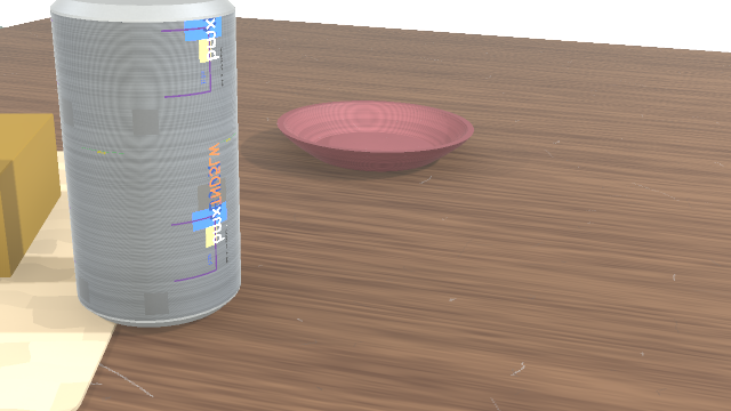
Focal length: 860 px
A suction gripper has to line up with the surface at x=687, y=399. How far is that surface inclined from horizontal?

0°

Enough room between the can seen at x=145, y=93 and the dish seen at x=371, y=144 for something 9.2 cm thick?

yes

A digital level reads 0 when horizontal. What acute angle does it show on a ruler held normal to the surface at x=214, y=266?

0°

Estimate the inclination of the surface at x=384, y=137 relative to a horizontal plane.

1°

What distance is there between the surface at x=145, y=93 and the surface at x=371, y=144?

28.7 cm

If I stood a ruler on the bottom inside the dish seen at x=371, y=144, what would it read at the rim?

1.7 cm

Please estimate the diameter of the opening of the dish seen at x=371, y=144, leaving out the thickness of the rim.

11.9 cm

